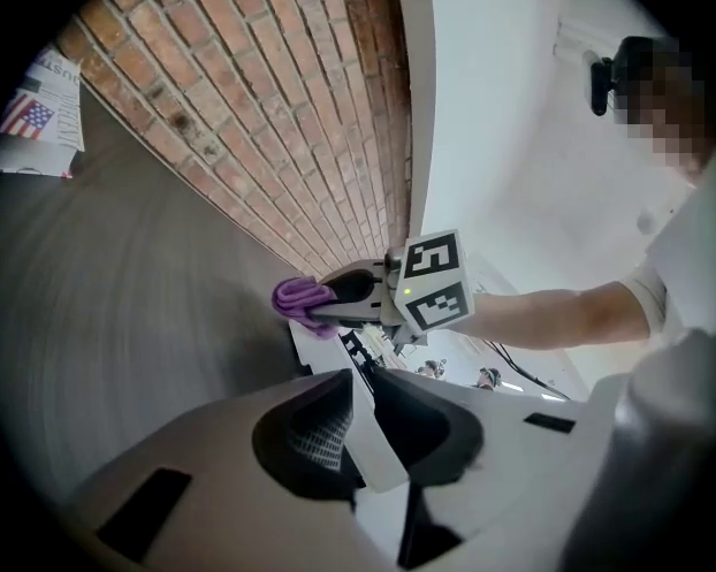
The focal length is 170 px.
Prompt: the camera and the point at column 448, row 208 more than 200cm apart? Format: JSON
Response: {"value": false}

